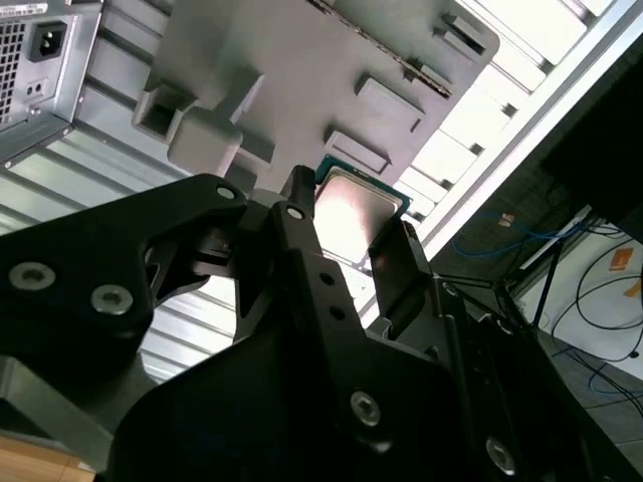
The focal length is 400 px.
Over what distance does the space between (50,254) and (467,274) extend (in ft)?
5.135

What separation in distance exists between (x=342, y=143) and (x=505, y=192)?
1.157 m

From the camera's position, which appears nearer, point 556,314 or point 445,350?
point 445,350

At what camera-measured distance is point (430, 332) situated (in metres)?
0.102

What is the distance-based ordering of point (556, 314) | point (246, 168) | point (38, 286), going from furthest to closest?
point (556, 314)
point (246, 168)
point (38, 286)

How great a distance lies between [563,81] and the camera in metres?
0.316

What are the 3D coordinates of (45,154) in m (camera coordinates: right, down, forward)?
(-0.242, -0.074, 0.346)

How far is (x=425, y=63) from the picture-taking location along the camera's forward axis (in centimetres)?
30.1

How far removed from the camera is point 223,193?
0.357 feet

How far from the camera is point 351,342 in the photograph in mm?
74

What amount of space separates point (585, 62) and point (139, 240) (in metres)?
0.362

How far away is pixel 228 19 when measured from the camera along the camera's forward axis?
0.935 feet

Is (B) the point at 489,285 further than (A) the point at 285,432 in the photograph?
Yes

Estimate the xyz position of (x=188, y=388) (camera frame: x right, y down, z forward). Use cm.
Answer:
(-2.0, 2.3, 6.1)

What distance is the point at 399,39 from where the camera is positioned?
29.2 cm

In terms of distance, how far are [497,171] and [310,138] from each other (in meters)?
0.170

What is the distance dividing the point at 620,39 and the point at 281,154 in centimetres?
27.5

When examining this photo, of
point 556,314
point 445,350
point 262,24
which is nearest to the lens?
point 445,350

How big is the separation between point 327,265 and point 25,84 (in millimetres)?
285

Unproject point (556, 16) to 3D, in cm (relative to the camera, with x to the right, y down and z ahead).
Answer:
(17.4, -16.4, 29.0)

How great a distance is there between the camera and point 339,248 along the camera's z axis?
156 mm

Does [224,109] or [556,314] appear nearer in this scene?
[224,109]

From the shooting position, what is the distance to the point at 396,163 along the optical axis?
344mm
